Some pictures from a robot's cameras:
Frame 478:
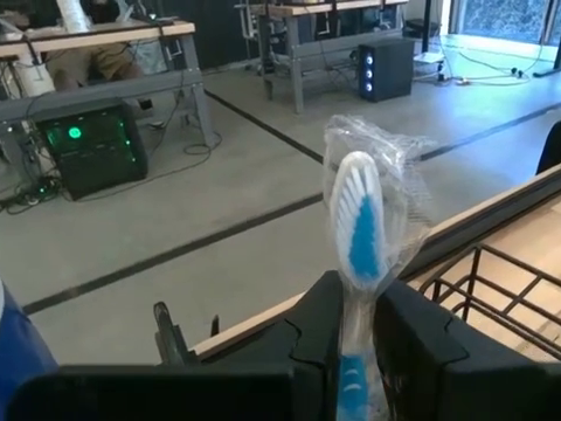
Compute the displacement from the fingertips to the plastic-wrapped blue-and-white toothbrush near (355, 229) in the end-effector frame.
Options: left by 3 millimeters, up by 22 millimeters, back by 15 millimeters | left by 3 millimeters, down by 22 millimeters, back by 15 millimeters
left by 3 millimeters, up by 22 millimeters, back by 15 millimeters

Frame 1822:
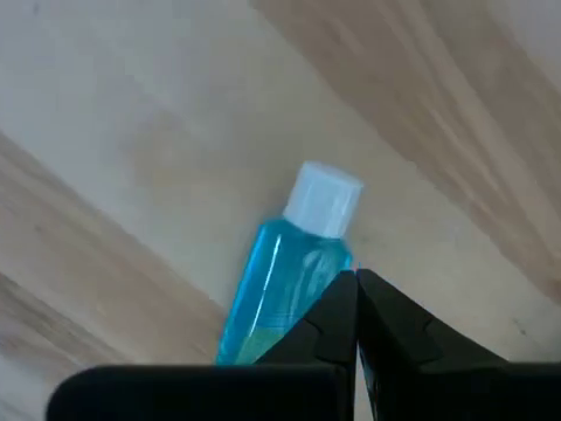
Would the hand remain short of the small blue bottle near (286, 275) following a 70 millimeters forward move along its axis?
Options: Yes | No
No

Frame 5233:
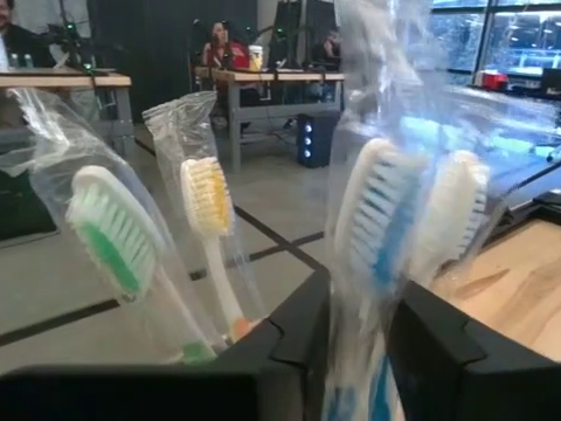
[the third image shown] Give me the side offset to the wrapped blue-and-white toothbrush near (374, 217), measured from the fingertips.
right by 2 millimeters

